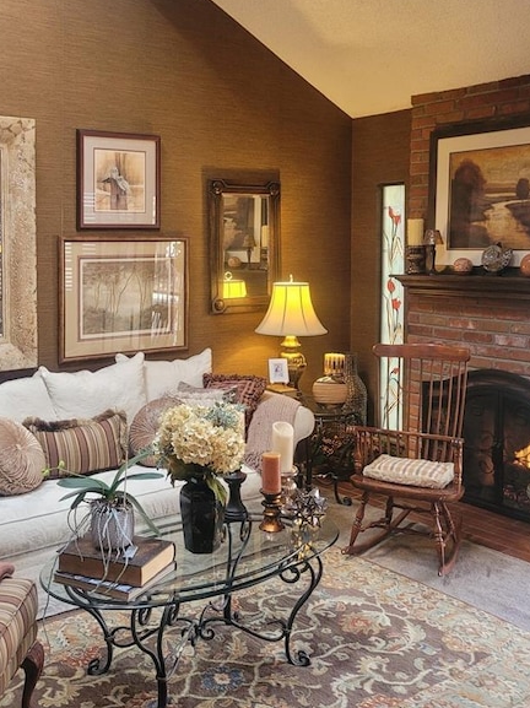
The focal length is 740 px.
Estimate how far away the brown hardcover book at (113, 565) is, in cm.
243.8
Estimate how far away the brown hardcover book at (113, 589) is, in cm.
237.5
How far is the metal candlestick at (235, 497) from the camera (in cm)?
290.2
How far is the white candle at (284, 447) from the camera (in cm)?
305.3
